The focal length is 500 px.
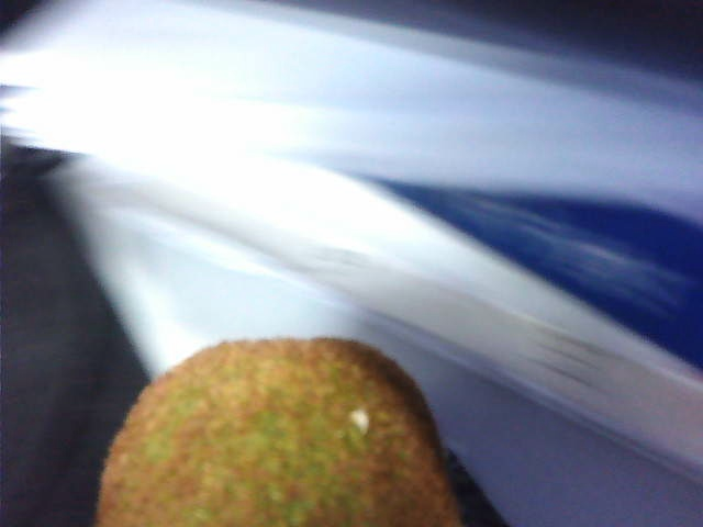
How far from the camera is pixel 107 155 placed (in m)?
0.22

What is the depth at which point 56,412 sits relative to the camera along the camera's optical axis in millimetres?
149

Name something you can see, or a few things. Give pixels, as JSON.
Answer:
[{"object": "kiwi", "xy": [276, 440]}]

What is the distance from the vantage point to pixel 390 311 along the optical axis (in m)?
0.15

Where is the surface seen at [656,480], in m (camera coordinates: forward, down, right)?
(0.102, 0.045, 0.061)

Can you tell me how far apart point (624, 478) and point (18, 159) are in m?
0.28

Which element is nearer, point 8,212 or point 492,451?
point 492,451

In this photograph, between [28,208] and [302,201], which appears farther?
[28,208]

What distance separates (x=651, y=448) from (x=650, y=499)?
10 millimetres

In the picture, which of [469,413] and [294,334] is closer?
[469,413]

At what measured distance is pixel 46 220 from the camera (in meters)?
0.21

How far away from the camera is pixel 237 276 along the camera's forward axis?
17.1cm

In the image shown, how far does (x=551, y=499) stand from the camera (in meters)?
0.10

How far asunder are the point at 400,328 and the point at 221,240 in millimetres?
77

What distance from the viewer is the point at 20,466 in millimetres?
140

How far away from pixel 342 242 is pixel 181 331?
0.193 feet

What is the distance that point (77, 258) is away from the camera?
0.634 ft

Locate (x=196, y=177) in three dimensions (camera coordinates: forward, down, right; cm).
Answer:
(19.7, -3.3, -6.4)
